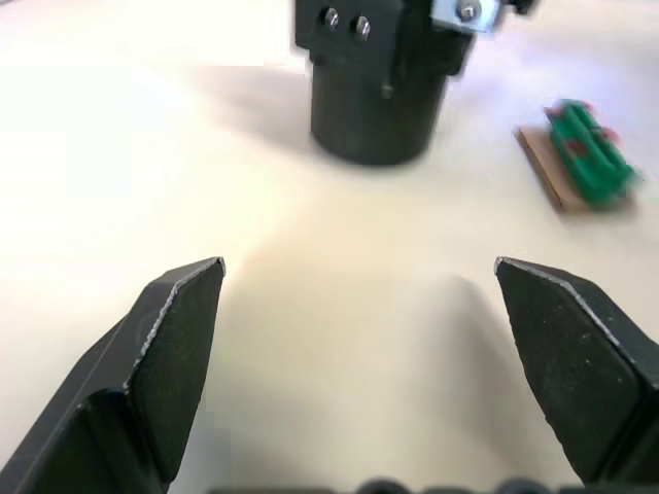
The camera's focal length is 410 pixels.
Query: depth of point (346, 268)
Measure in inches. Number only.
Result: 5
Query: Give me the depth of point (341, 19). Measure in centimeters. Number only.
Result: 11
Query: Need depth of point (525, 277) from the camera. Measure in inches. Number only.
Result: 3
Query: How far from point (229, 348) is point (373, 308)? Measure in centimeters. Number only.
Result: 4
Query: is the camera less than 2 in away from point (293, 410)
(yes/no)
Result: no
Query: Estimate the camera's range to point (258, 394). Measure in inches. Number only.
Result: 4
